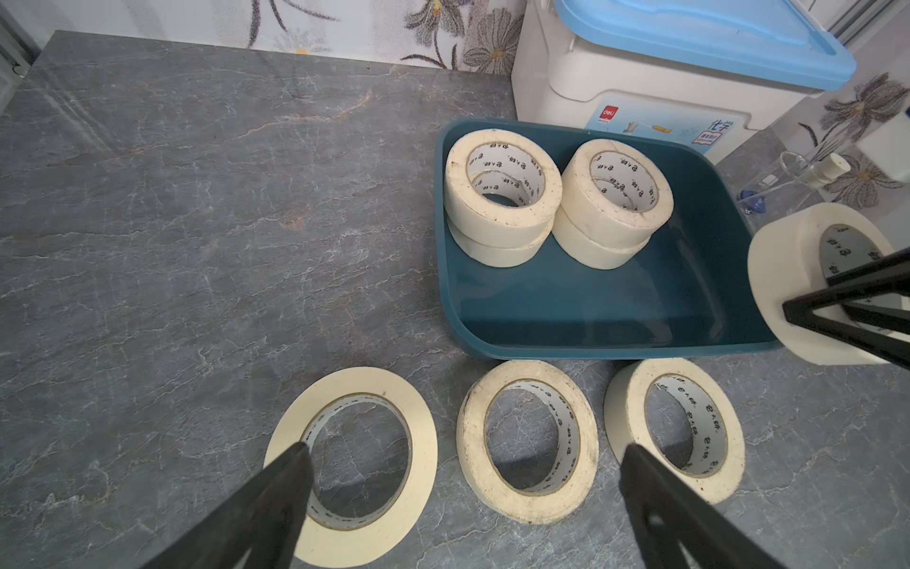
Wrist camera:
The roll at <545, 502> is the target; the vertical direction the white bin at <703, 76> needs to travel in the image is down.
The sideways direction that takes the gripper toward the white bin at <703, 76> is right.
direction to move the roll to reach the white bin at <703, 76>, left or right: right
